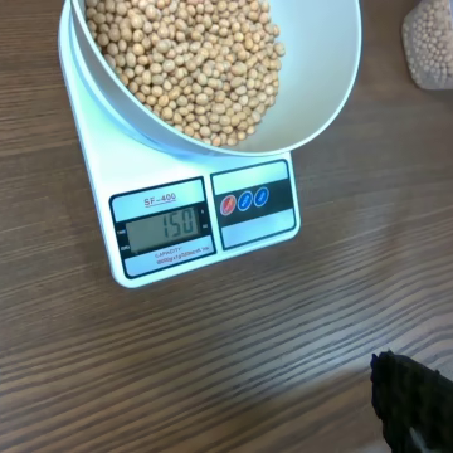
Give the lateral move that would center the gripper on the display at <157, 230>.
2.4 cm to the left
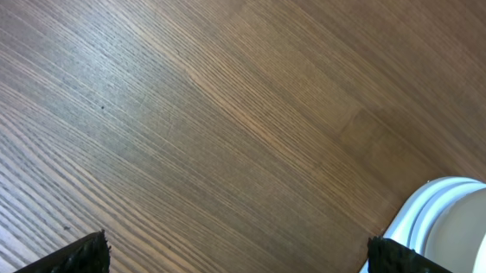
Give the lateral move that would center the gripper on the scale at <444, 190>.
20.3 cm to the right
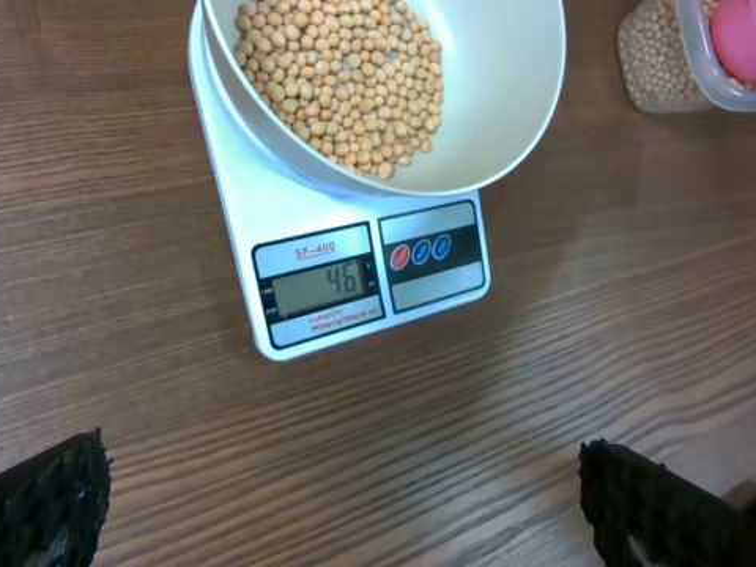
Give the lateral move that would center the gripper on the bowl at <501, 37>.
7.4 cm to the right
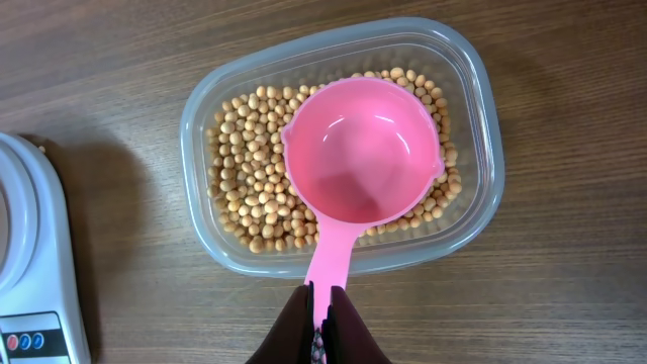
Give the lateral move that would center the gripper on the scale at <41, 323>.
22.9 cm to the left
